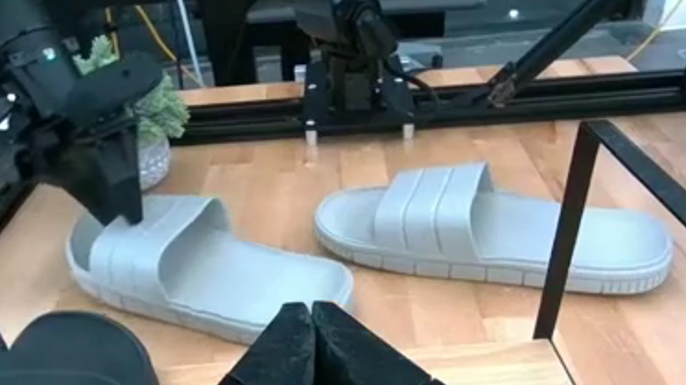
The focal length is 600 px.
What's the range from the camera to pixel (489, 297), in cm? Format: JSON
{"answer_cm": 45.7}
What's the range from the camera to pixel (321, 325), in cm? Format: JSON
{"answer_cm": 9.2}
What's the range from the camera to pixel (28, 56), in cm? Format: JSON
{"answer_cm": 38.1}
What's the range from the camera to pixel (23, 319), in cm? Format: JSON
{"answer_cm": 44.1}
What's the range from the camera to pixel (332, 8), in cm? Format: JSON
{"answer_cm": 60.4}
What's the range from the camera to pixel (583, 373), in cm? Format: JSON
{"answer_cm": 39.5}
